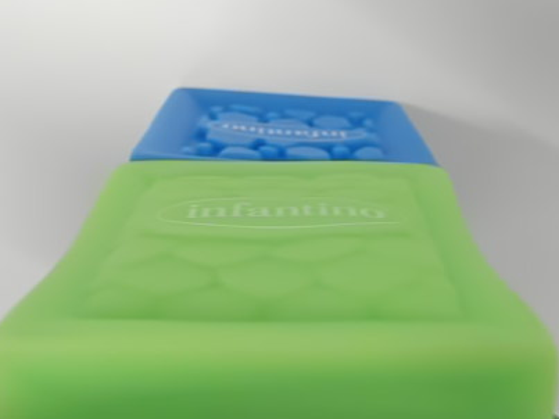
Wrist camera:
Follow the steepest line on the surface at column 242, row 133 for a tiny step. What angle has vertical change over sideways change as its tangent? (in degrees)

about 89 deg

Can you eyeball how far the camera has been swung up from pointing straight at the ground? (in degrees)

about 22 deg

